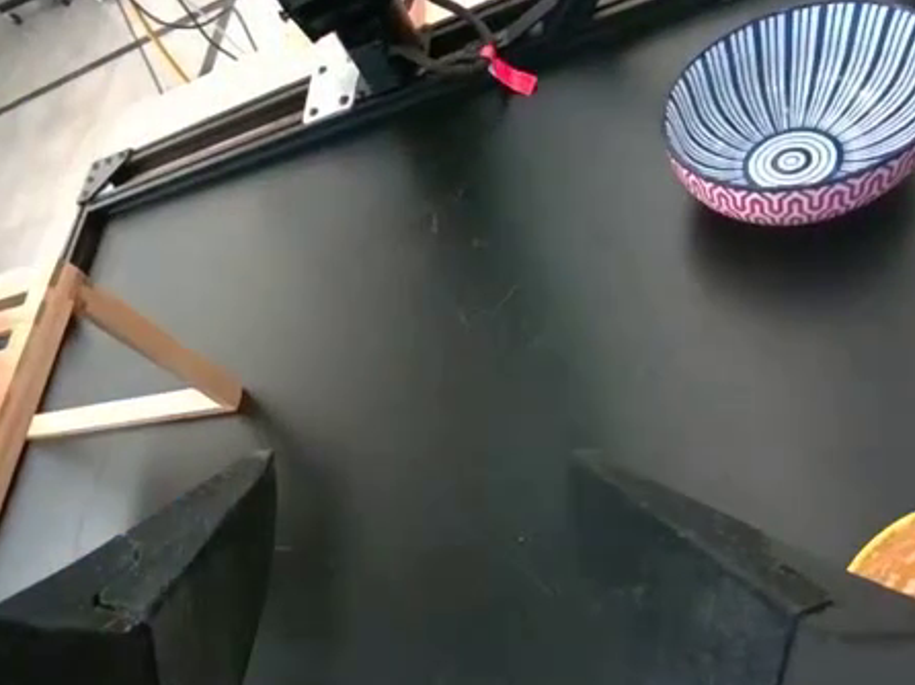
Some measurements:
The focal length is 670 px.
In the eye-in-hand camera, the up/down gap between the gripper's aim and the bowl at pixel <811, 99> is 7 centimetres up.
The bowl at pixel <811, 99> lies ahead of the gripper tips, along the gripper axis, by 29 centimetres.
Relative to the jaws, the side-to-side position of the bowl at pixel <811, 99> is 23 centimetres right.
